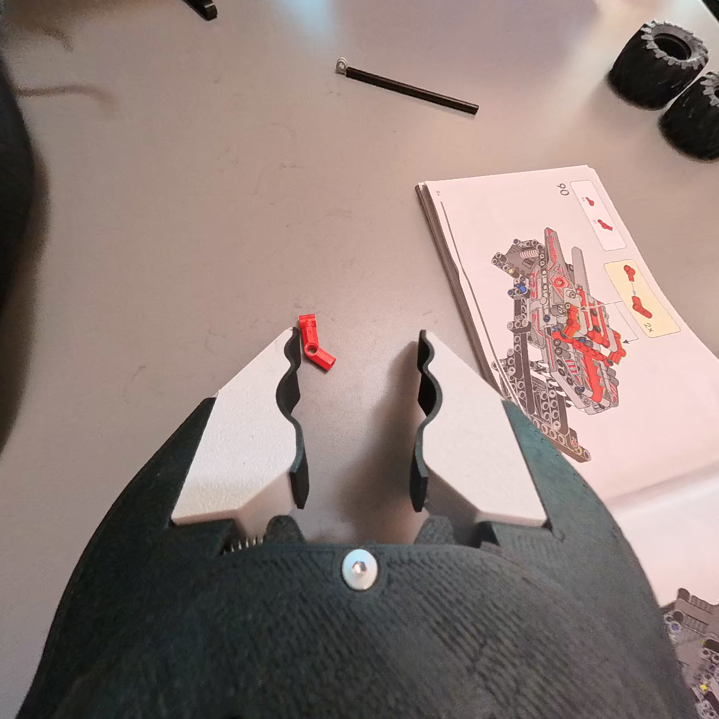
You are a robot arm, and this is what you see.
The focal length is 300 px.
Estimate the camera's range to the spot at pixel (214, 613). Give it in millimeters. 45 millimeters
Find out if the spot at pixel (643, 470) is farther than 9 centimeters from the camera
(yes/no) Yes
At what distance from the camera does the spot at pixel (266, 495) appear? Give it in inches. 2.6 inches
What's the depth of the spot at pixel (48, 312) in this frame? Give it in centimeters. 14.4 centimeters
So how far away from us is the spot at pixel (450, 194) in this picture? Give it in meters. 0.187 meters
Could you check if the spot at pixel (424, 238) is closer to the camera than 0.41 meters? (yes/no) Yes
